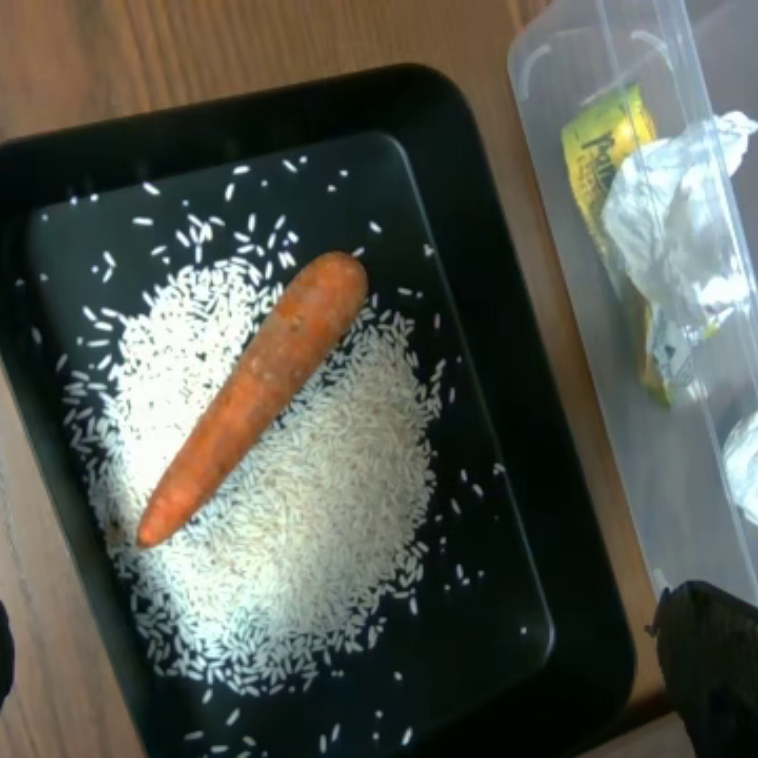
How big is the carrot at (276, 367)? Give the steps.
True size ≈ 12.8 cm
Edges: (153, 546), (353, 257)
Apparent size = sqrt((353 - 153)^2 + (546 - 257)^2) = 351 px
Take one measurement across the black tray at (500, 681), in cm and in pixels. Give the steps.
True size ≈ 19.2 cm
Edges: (59, 515), (546, 366)
Apparent size = sqrt((546 - 59)^2 + (515 - 366)^2) = 509 px
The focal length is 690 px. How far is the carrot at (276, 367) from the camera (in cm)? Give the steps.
Distance = focal length * true size / apparent size = 690 * 12.8 / 351 = 25.2 cm
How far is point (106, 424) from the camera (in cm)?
24.9
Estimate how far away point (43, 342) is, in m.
0.244
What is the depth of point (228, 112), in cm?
24.4
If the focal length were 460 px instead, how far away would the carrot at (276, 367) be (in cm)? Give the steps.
Distance = focal length * true size / apparent size = 460 * 12.8 / 351 = 16.8 cm
